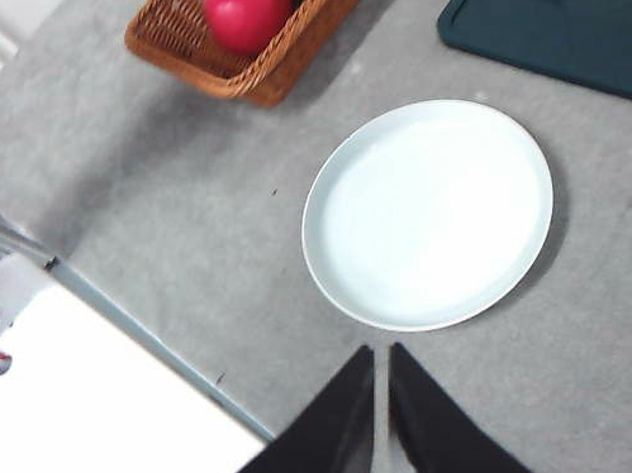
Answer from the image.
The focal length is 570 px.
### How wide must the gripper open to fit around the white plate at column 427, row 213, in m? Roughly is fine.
It measures about 0.19 m.

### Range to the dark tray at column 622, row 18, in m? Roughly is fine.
It's roughly 0.44 m from the lens.

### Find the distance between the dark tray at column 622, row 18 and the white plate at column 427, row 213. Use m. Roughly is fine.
Best guess: 0.21 m.

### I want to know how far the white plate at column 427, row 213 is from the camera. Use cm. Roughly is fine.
It's 42 cm away.

